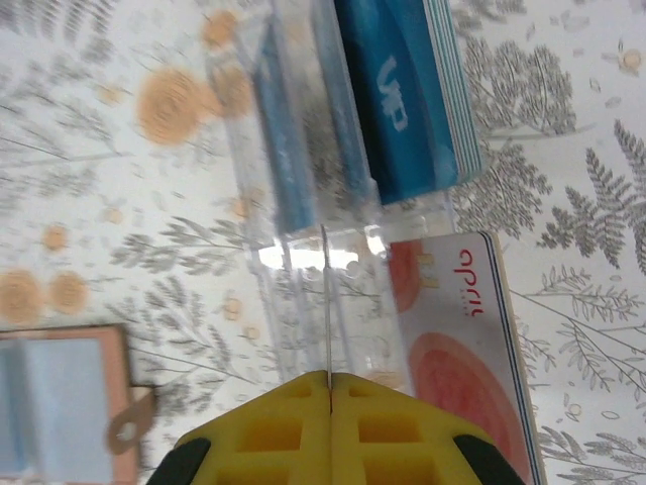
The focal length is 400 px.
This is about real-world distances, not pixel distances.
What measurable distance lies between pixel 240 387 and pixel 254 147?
14.6 centimetres

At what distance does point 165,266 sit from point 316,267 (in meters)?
0.098

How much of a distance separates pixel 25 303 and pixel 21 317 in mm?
11

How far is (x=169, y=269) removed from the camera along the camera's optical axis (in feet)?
0.813

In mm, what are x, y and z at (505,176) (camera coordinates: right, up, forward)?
(94, 35, 206)

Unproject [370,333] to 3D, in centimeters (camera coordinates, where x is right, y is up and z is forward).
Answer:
(2.6, -5.2, 22.5)

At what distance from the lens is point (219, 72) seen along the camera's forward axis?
23.4 cm

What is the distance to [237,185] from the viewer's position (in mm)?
236

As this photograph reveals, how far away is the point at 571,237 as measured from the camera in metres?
0.202

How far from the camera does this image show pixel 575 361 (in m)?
0.205

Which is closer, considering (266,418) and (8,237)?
(266,418)

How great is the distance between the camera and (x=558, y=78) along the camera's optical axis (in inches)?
7.83

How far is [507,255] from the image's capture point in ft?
0.683

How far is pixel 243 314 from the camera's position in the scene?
24.0 cm

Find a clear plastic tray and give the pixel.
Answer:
[304, 253]

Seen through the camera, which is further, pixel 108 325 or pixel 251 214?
pixel 108 325

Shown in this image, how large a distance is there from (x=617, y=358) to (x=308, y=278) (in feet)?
0.550

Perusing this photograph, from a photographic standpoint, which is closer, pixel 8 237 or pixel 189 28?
pixel 189 28
